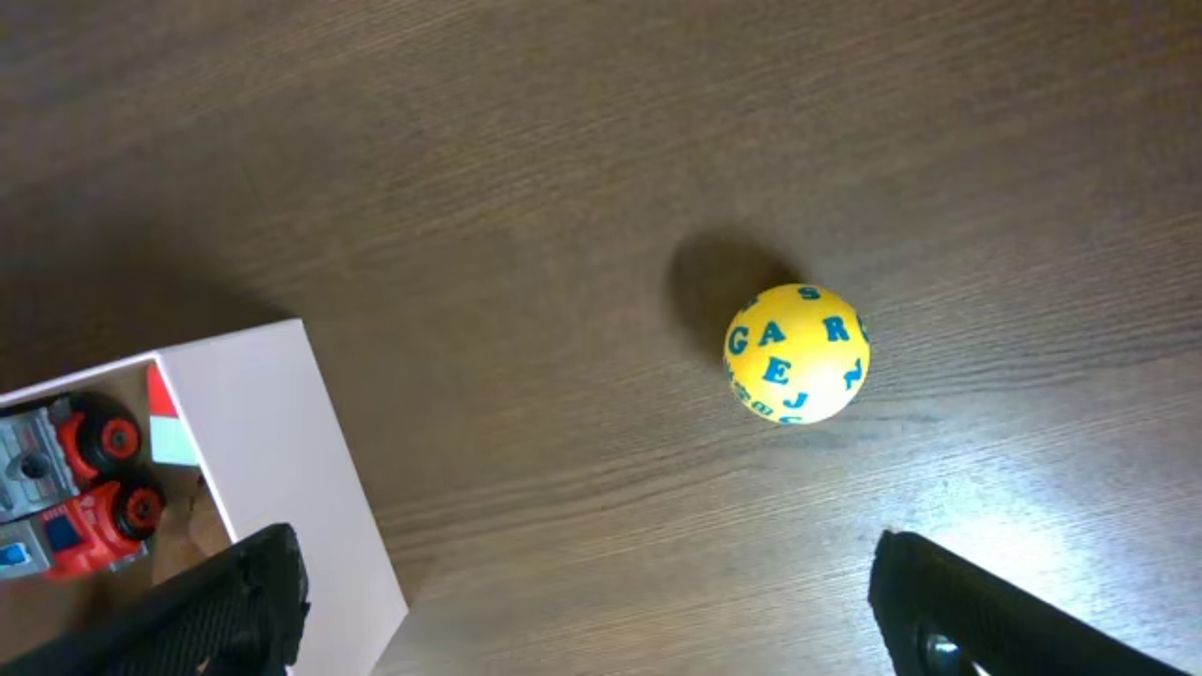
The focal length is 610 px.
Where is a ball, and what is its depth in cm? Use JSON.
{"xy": [795, 359], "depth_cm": 26.1}
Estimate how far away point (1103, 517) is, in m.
0.33
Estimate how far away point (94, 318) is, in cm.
35.0
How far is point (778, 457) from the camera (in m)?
0.33
